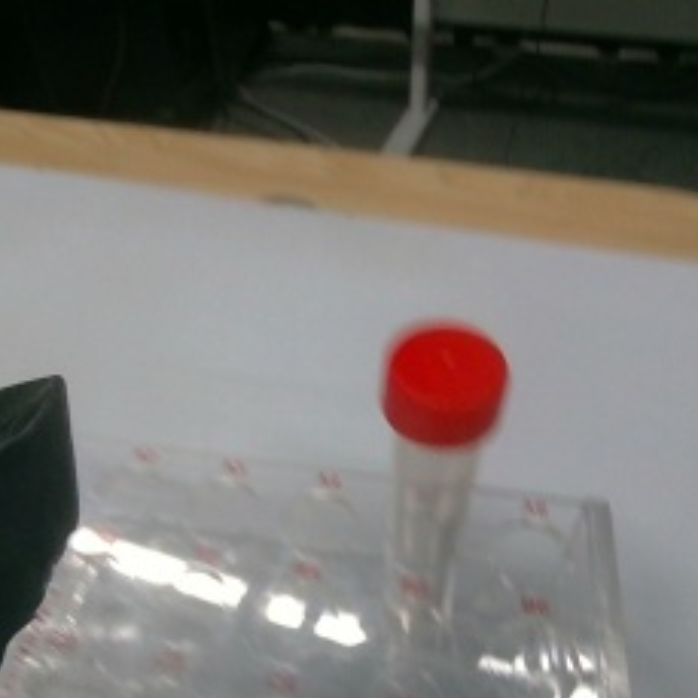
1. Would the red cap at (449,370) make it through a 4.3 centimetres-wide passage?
yes
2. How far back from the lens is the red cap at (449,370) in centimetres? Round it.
It's roughly 11 centimetres from the lens.
